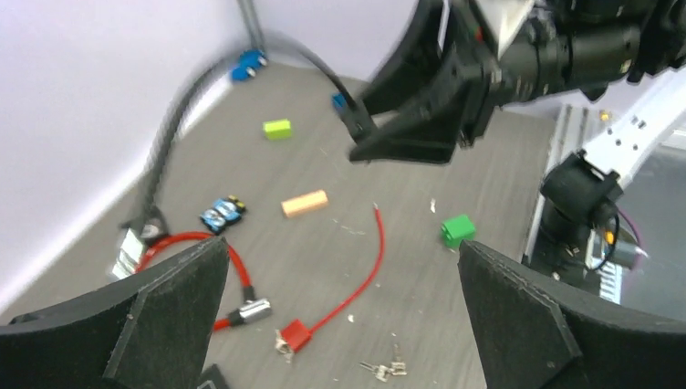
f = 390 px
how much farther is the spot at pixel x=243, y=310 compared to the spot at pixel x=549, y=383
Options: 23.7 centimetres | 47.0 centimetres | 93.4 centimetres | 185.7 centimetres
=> 47.0 centimetres
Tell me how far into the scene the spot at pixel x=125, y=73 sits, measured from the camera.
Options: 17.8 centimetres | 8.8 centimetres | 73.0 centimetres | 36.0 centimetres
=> 73.0 centimetres
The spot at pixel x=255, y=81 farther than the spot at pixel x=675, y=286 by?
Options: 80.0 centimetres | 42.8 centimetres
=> 42.8 centimetres
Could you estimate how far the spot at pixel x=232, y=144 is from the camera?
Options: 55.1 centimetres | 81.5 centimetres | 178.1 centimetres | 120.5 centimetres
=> 81.5 centimetres
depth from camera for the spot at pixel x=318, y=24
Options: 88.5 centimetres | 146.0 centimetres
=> 88.5 centimetres
